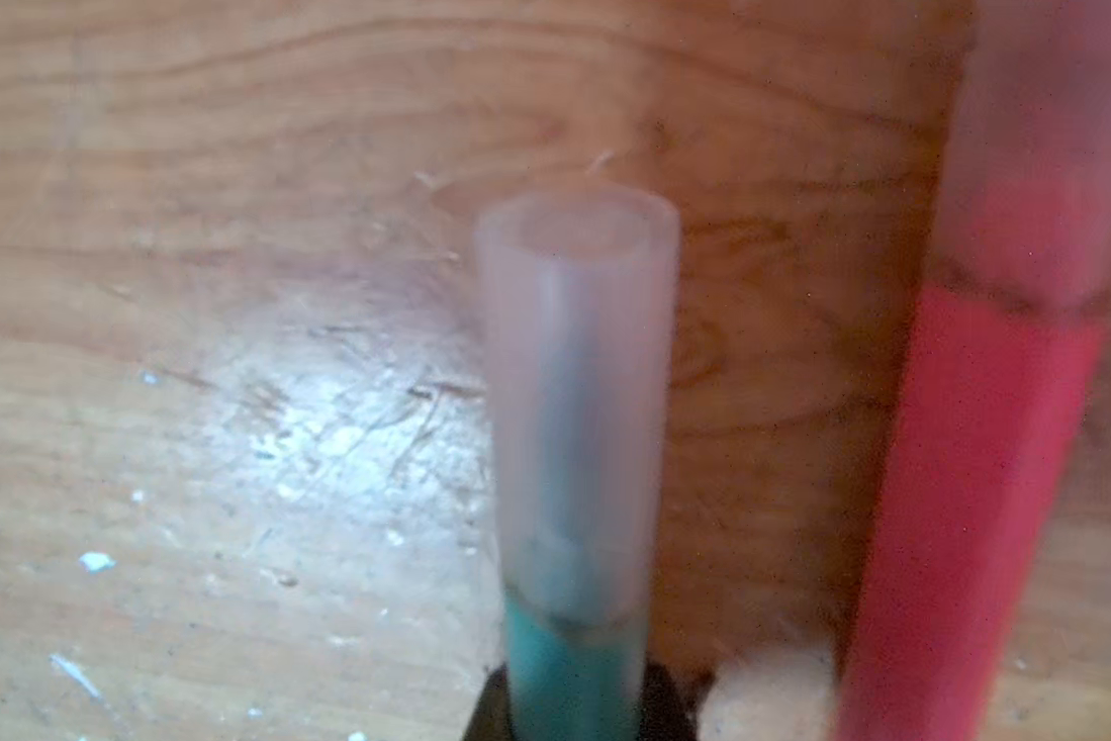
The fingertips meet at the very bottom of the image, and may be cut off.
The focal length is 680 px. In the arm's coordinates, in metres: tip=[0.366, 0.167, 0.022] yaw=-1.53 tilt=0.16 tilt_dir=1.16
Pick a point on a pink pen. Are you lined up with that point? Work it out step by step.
Pink pen: pixel (959, 542)
Where the gripper would land: (570, 702)
Error right in the picture ≈ 0.041 m
Error up in the picture ≈ 0.037 m
Picture right, in the arm's axes = (cos(yaw), sin(yaw)) = (cos(-1.53), sin(-1.53)) = (0.041, -0.999)
Picture up, in the arm's axes = (-sin(yaw), cos(yaw)) = (0.999, 0.041)
Move = error right * picture right + error up * picture up = 0.041 * (0.041, -0.999) + 0.037 * (0.999, 0.041) = (0.039, -0.039) m
Goal = tip + move = (0.366, 0.167) + (0.039, -0.039) = (0.405, 0.128) m
Distance to move = sqrt(0.039^2 + (-0.039)^2) = 0.055 m
Lined up (within 0.02 m)? 0.055 >= 0.02, so no
